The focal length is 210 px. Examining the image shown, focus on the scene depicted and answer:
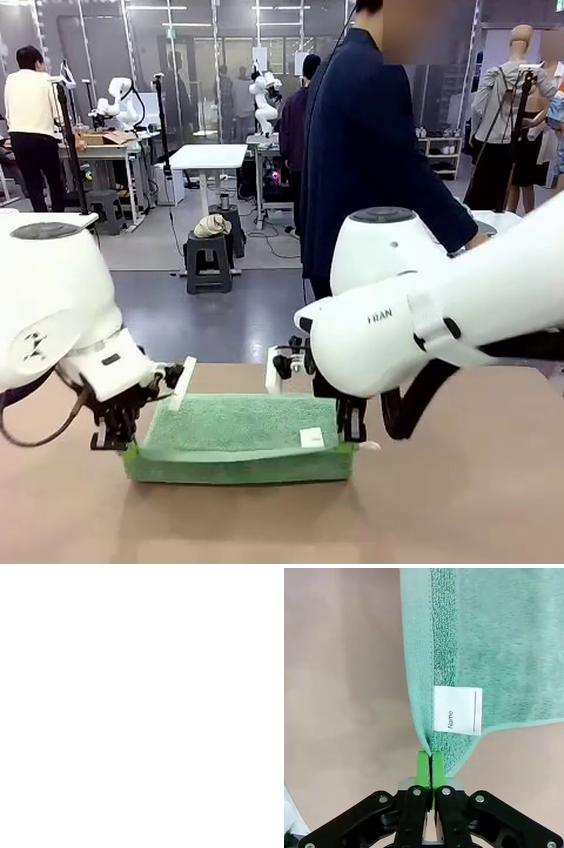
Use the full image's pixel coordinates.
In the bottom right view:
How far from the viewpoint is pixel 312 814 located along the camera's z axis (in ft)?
0.875

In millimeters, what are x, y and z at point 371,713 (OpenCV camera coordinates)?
(-55, 6, 217)

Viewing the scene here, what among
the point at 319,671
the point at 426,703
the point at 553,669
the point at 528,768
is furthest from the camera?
the point at 528,768

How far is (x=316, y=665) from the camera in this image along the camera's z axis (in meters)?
0.192

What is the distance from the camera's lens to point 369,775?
24.5 cm

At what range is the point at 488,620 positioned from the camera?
0.625 feet

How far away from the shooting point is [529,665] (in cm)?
21.1

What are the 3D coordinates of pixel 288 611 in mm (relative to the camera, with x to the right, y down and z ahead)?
(-138, -99, 168)

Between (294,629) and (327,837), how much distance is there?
0.193 m

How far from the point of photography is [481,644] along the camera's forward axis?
199mm

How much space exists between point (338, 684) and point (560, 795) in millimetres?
397

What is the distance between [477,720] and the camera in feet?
0.517

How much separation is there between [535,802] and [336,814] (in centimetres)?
32.2

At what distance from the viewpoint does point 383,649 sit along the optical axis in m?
0.194

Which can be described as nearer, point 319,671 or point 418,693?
point 418,693

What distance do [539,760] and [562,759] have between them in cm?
4.8

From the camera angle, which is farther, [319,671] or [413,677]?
[319,671]
